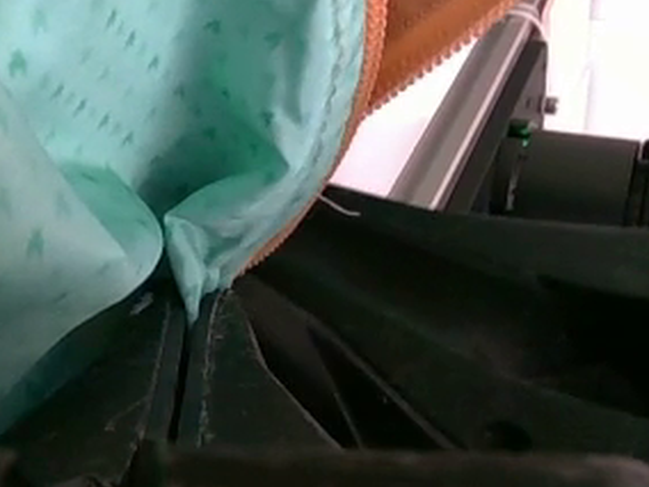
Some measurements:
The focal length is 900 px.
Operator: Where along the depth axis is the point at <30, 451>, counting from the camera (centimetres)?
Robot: Its depth is about 7.9cm.
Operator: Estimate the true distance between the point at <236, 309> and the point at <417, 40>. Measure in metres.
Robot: It's about 0.049m.
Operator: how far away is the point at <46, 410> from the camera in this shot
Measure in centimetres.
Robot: That's 9.1cm.
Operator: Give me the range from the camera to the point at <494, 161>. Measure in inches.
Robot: Maybe 16.3in.
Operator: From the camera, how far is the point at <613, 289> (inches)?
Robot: Somewhere near 5.6in.
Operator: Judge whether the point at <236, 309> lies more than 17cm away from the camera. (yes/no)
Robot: No.
